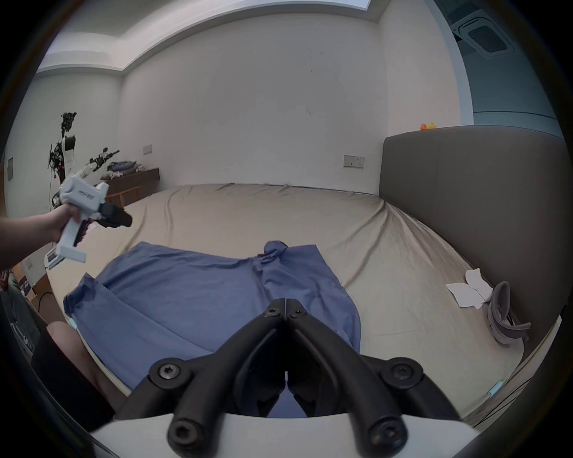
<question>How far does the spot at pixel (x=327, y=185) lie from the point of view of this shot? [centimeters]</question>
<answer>139.4 centimeters.</answer>
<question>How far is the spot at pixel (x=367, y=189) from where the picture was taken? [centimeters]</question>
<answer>135.2 centimeters.</answer>
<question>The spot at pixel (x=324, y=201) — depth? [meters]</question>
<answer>0.992 meters.</answer>
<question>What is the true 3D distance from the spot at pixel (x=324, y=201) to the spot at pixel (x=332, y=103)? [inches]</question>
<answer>34.4 inches.</answer>
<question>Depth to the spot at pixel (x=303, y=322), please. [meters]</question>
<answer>0.076 meters.</answer>
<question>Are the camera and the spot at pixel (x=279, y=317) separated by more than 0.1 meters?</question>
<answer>No.</answer>
